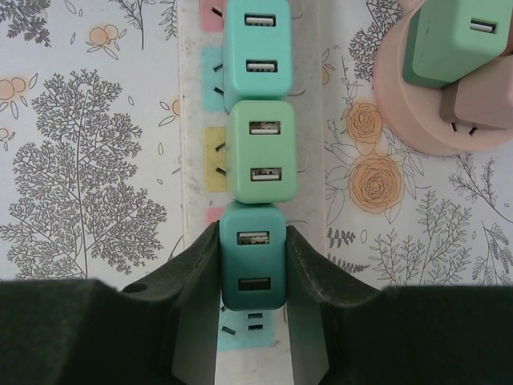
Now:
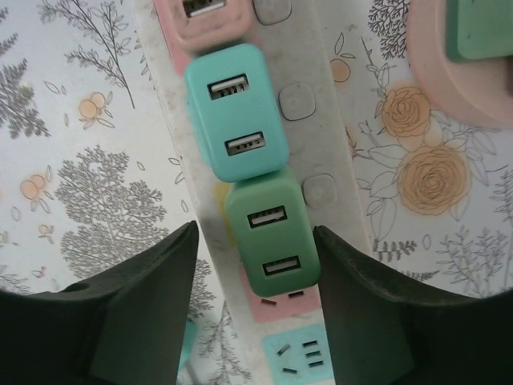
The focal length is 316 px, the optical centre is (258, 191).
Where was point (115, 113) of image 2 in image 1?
[123, 48]
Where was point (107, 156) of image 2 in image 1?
[101, 82]
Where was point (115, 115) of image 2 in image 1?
[122, 50]
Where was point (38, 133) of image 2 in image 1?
[38, 41]
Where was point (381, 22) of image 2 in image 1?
[358, 51]
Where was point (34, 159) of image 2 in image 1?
[24, 63]
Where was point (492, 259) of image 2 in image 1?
[411, 264]
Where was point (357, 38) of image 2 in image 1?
[338, 56]
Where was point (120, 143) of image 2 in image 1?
[118, 74]
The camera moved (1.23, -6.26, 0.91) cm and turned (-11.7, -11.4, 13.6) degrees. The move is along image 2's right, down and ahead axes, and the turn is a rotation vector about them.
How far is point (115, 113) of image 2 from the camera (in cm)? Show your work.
Match in image 1: (123, 48)
Lens distortion: small
Without the rotation = (123, 48) rotated by (11.7, 11.4, -13.6) degrees = (144, 8)
Disparity in y = 8 - 113 = -105 px
Pixels from centre = 8 - 191 = -183 px
Depth = (focal length * move down - pixels from centre * move ahead) / disparity = (316 * (-6.26) - (-183) * 0.91) / (-105) = (-1978.16 - (-166.53)) / (-105) = -1811.63 / (-105) = 17.3 cm
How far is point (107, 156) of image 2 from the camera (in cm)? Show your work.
Match in image 1: (101, 82)
Lens distortion: small
Without the rotation = (101, 82) rotated by (11.7, 11.4, -13.6) degrees = (136, 51)
Disparity in y = 51 - 156 = -105 px
Pixels from centre = 51 - 191 = -140 px
Depth = (focal length * move down - pixels from centre * move ahead) / disparity = (316 * (-6.26) - (-140) * 0.91) / (-105) = (-1978.16 - (-127.4)) / (-105) = -1850.76 / (-105) = 17.6 cm
